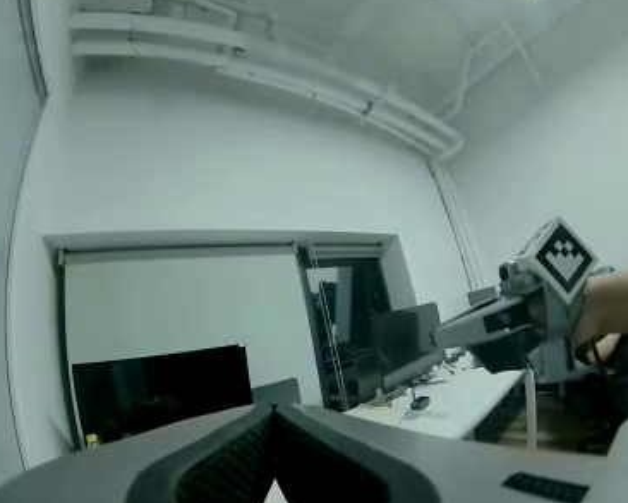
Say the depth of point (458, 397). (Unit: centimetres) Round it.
97 cm
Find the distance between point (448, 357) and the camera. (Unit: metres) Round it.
1.54 m
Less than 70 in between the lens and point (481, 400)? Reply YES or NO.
YES
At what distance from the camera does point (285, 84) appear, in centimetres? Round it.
146 cm
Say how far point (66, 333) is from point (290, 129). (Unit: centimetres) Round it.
170 cm
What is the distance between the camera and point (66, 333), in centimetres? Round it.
74 cm
